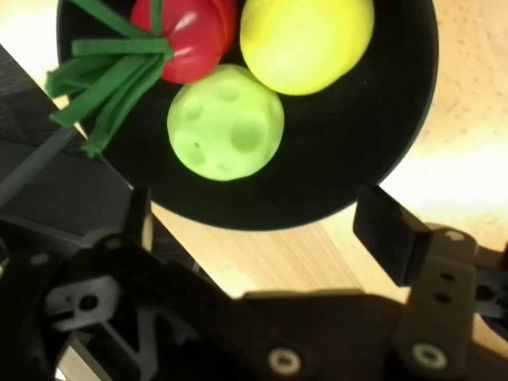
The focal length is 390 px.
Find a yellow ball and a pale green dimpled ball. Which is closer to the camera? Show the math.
Yellow ball: at (305, 45), depth: about 16.7 cm
Pale green dimpled ball: at (226, 124), depth: about 19.3 cm
Depths: 16.7 < 19.3
Closer to the camera: yellow ball
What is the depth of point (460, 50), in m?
0.198
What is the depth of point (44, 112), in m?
1.456
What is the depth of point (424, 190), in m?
0.251
